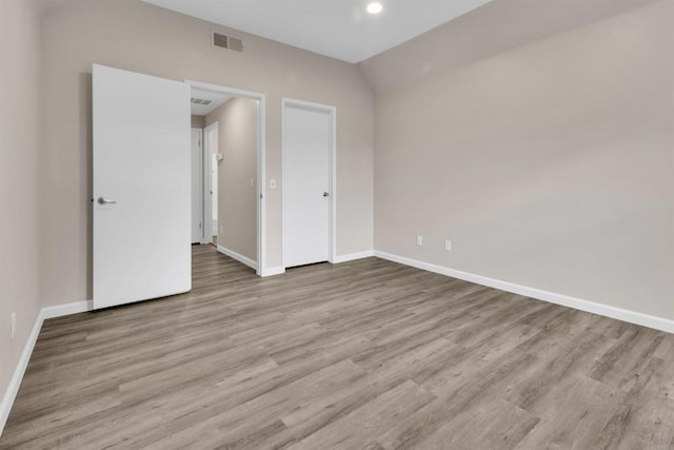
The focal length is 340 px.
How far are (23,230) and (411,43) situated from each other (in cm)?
401

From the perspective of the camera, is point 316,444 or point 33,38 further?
point 33,38

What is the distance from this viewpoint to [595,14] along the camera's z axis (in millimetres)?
2793

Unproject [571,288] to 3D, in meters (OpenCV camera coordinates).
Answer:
(2.13, 0.57, 3.12)

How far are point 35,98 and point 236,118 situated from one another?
273 cm

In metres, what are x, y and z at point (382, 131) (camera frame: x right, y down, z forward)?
(0.67, -1.37, 5.01)

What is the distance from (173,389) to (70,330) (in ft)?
4.51

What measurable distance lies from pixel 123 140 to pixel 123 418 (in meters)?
2.29

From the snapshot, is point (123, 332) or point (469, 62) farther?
point (469, 62)

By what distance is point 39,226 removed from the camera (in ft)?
8.87

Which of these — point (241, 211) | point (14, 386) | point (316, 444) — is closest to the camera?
point (316, 444)

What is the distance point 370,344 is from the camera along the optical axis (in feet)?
7.84

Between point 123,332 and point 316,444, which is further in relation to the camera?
point 123,332

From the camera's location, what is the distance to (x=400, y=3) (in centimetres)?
320

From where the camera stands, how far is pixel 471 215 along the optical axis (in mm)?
3938

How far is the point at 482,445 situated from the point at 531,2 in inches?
134

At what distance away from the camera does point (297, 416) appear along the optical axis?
5.37 ft

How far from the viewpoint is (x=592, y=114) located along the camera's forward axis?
9.53 feet

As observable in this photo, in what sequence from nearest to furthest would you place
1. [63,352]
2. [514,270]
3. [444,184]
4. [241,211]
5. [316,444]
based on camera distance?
1. [316,444]
2. [63,352]
3. [514,270]
4. [444,184]
5. [241,211]

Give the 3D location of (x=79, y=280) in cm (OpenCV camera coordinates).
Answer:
(-223, 48, 297)

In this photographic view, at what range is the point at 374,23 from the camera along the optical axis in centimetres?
359

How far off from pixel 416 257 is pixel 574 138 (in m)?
2.24

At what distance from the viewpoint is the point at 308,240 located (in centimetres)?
472
